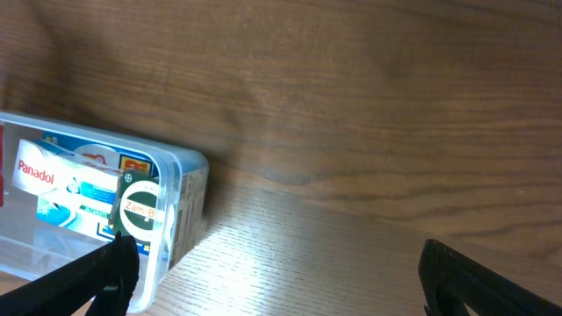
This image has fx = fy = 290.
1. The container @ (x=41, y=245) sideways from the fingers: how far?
Roughly 277 mm left.
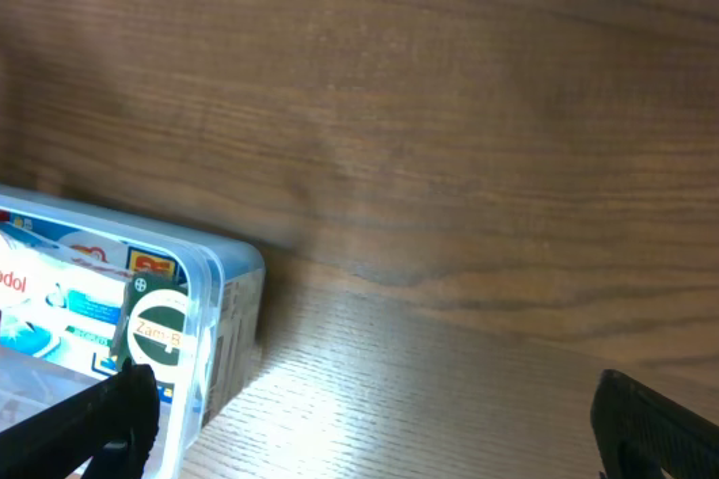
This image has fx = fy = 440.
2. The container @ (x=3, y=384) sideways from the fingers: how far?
Roughly 275 mm left.
